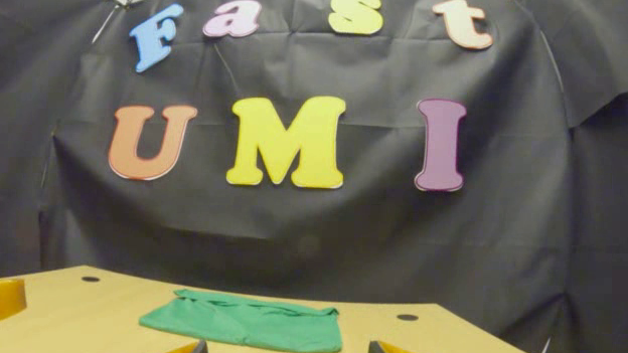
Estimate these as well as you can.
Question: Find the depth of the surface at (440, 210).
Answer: about 878 millimeters

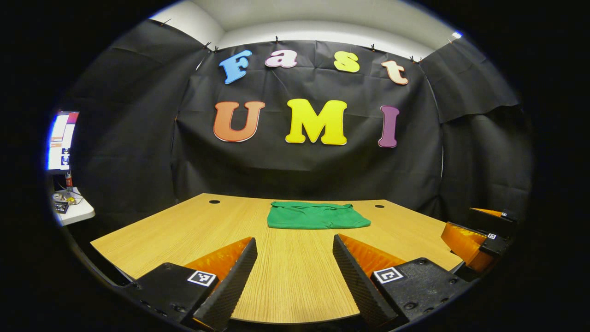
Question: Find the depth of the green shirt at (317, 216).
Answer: about 508 millimeters

